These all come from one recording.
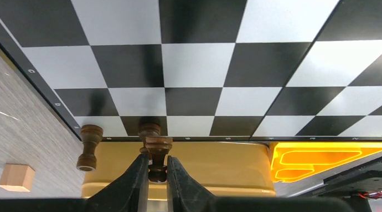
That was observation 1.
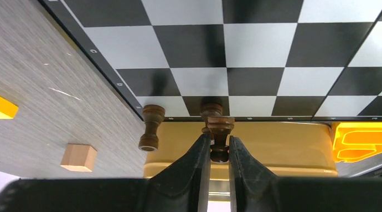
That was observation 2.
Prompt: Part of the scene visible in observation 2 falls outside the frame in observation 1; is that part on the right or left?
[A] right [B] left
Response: [B]

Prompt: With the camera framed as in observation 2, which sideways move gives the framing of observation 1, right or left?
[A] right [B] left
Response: [A]

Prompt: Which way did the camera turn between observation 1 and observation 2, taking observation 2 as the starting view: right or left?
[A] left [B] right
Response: [B]

